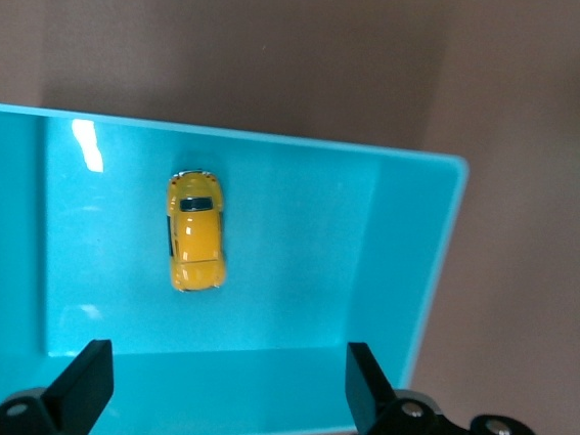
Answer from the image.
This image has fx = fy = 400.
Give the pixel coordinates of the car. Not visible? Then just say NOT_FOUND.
<196, 231>
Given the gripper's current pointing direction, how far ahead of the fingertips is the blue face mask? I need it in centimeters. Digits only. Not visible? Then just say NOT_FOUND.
NOT_FOUND
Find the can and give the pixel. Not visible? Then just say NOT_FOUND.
NOT_FOUND
